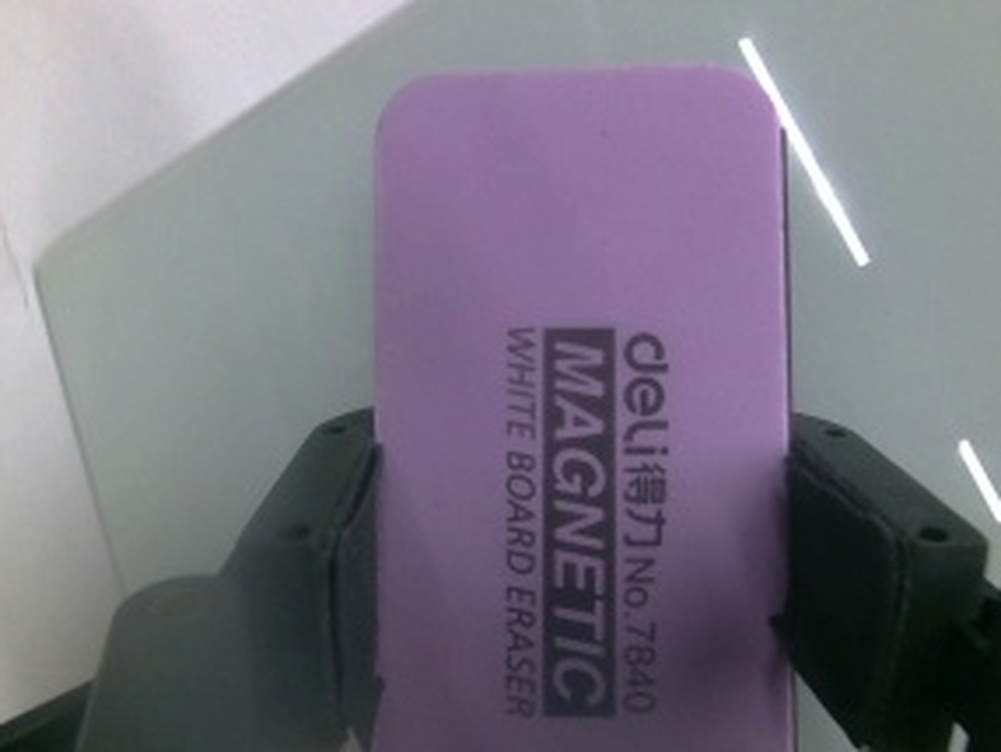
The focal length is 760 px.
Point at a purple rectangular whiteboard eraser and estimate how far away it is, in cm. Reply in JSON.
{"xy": [582, 396], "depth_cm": 7.9}
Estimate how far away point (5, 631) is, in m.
0.14
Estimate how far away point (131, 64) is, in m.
0.21
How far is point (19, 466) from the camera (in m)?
0.15
